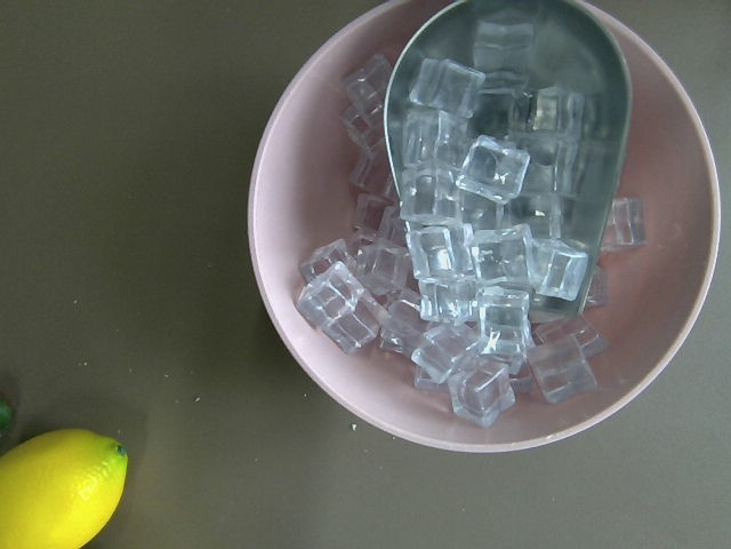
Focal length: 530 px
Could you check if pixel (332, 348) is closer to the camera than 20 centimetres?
No
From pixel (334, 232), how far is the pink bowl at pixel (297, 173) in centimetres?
5.2 centimetres
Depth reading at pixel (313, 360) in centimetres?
23.7 centimetres
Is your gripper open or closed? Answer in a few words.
Can't tell; no gripper visible
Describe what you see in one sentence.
A pink bowl of clear ice cubes with a grey scoop resting in it sits on a grey-brown surface, with a yellow lemon partly in view at the lower left.
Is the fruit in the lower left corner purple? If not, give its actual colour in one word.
Yellow
